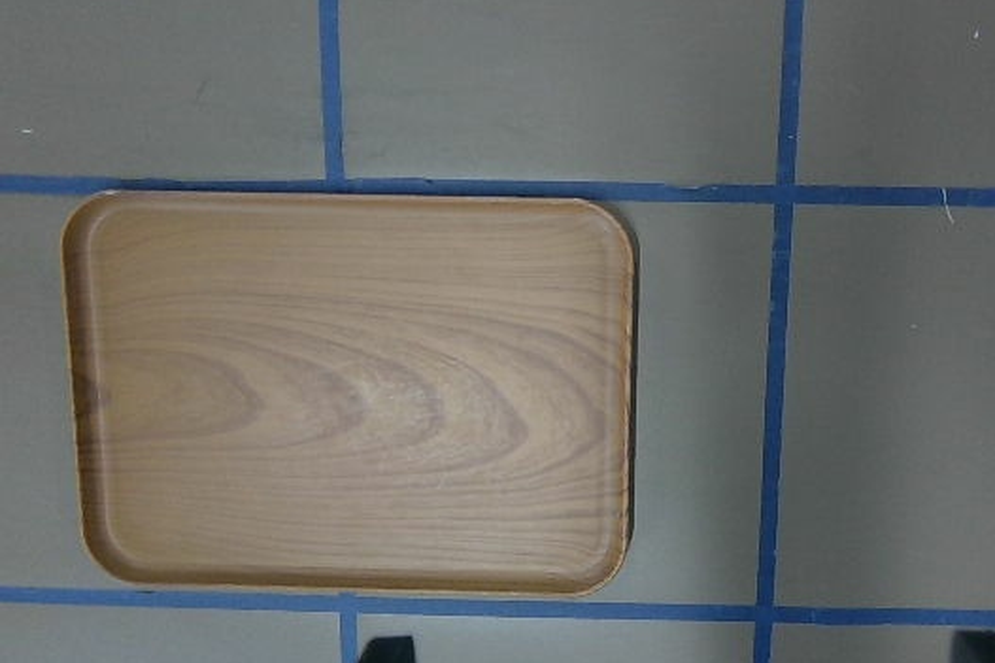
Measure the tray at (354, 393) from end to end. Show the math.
Physical size ~ 31.2 cm
Edges: (73, 387), (630, 398)
Size in the image = sqrt((630 - 73)**2 + (398 - 387)**2) = 557 px
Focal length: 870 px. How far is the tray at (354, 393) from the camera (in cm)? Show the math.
Distance from the camera = focal length * physical size / size in the image = 870 * 31.2 / 557 = 48.7 cm
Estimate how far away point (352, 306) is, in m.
0.482
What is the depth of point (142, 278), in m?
0.481
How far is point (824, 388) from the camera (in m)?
0.487
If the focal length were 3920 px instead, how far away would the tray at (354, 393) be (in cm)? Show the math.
Distance from the camera = focal length * physical size / size in the image = 3920 * 31.2 / 557 = 219.6 cm
